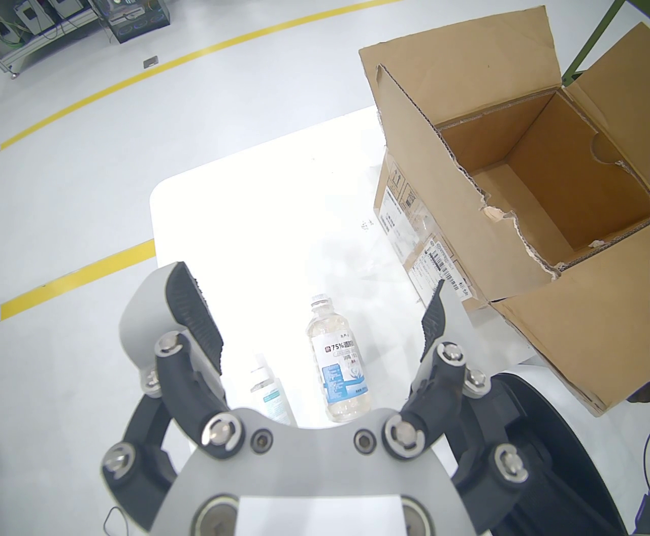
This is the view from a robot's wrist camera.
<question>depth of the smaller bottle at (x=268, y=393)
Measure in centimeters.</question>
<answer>Approximately 35.4 centimeters.</answer>
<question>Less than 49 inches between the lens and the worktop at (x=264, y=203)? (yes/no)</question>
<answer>Yes.</answer>
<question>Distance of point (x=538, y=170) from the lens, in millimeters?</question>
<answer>Point (x=538, y=170) sits about 415 millimeters away.</answer>
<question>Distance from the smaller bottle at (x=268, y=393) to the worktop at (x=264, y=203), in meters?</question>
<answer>Around 0.352 meters.</answer>
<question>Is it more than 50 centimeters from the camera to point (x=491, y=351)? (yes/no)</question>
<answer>No.</answer>
